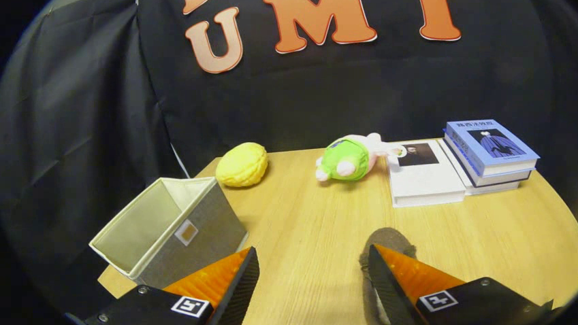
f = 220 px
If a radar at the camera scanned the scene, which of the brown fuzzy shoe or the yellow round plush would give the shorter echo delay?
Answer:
The brown fuzzy shoe
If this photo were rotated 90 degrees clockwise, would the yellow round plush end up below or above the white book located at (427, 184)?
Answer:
Above
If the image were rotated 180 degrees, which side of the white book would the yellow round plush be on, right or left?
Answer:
Right
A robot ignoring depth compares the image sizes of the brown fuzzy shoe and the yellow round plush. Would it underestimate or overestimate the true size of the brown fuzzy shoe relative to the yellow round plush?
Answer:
Overestimate
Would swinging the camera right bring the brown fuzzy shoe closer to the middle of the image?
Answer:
Yes
